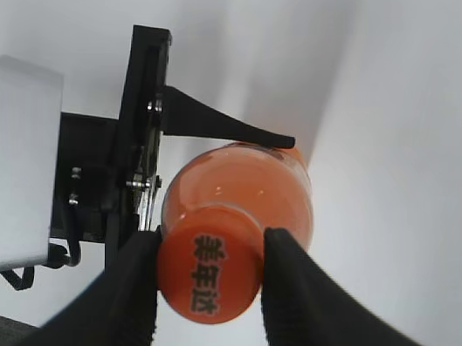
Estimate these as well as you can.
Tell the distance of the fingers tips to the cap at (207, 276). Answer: 0.6 cm
